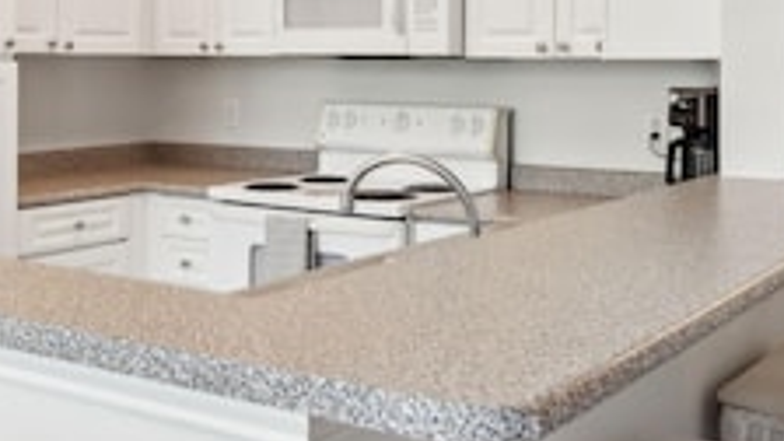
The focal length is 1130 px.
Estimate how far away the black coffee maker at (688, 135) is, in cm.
313.5
